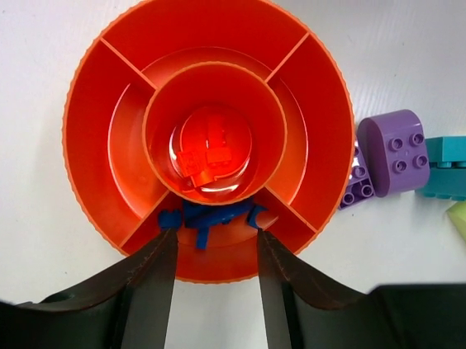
Q1. If the orange brick at pixel (211, 157) rolls and bumps the purple bricks, does the purple bricks get pushed left or right as the camera sees it?
A1. right

Q2. If the purple bricks started tipping sideways toward the blue brick at pixel (206, 219), which side of the purple bricks, right or left as the camera sees it, would need a brace?
A2. left

Q3. If this image were a map with north pointing up, which of the purple bricks or the blue brick at pixel (206, 219) would lie further north?
A3. the purple bricks

Q4. To crop the orange brick at pixel (211, 157) out of the photo while keeping the blue brick at pixel (206, 219), which edge should you trim from: top or bottom?
A4. top

Q5. If the orange bowl at pixel (87, 124) had to be moved to sit on the centre marker, should it go right or left?
A5. right

